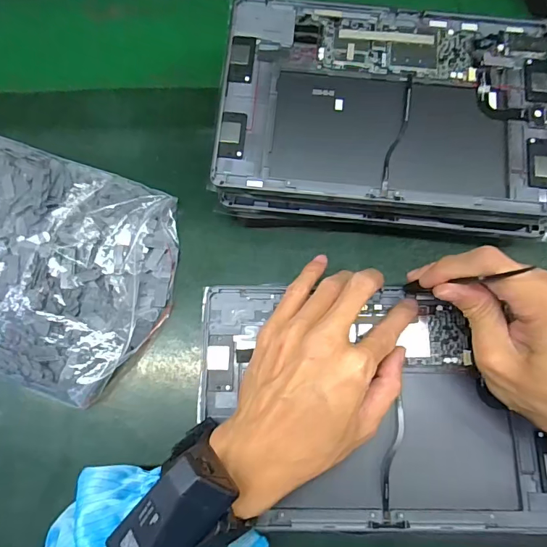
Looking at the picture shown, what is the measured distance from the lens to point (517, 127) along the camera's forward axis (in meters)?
0.328

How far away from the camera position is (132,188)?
1.194 feet

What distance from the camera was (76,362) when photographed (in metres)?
0.317

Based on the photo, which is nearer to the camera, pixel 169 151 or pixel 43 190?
pixel 43 190

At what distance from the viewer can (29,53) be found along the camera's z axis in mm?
455

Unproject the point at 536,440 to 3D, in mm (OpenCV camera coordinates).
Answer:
(185, 117, 294)

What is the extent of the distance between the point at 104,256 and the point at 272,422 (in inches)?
7.80

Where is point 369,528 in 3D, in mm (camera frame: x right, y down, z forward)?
(64, 171, 278)

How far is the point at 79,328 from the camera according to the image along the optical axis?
1.048ft

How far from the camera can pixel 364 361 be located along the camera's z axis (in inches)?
9.71

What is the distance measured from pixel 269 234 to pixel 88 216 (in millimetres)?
149

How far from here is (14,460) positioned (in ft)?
1.047

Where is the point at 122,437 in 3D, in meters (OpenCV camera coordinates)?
(-0.114, 0.124, 0.318)

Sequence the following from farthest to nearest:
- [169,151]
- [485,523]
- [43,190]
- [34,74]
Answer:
[34,74], [169,151], [43,190], [485,523]

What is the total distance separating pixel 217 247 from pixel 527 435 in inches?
10.75

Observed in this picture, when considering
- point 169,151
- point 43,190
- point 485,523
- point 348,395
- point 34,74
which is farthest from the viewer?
point 34,74

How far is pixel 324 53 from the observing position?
1.122 ft

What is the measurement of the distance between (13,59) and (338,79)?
1.140 feet

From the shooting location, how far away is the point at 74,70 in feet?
1.553

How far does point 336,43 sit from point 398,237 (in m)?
0.162

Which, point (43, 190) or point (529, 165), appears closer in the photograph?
point (529, 165)

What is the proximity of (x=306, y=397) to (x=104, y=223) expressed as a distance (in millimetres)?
222
